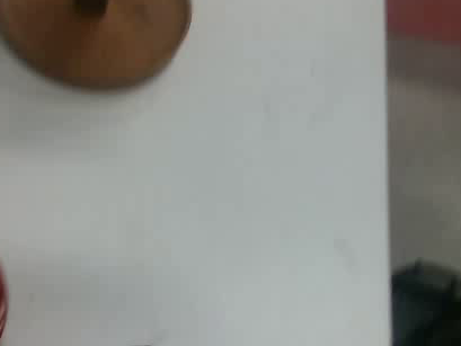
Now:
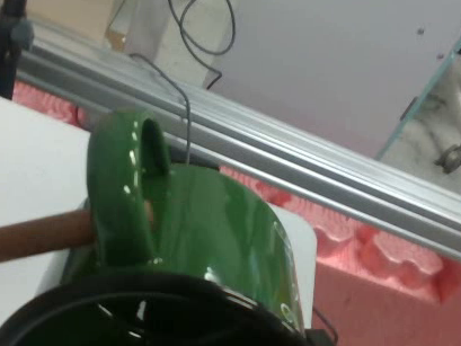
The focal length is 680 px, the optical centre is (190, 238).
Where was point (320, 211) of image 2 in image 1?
out of view
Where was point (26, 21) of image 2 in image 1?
out of view
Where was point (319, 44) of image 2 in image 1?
out of view
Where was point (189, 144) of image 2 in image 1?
out of view
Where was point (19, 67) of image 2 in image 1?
out of view
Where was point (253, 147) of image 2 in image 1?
out of view
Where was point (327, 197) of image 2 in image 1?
out of view
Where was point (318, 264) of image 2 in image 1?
out of view
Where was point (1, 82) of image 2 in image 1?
out of view
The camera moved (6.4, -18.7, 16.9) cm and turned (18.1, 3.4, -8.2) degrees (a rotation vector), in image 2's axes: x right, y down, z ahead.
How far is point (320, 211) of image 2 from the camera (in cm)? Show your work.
Match in image 1: out of view, so can't triangulate
Depth ≈ 105.0 cm
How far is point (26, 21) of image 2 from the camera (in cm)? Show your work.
Match in image 1: out of view, so can't triangulate
Depth ≈ 70.1 cm
